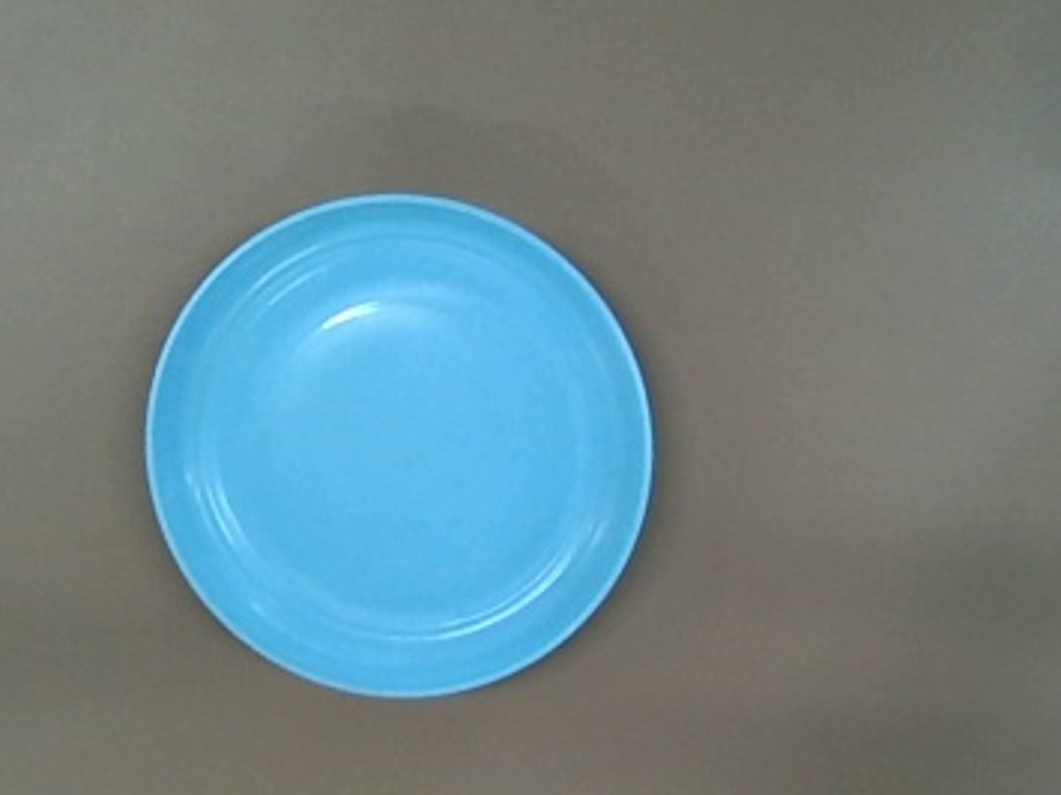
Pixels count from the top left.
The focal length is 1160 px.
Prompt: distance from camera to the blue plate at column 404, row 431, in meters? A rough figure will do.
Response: Roughly 0.47 m.

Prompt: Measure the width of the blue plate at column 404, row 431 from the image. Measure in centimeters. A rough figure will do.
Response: roughly 20 cm

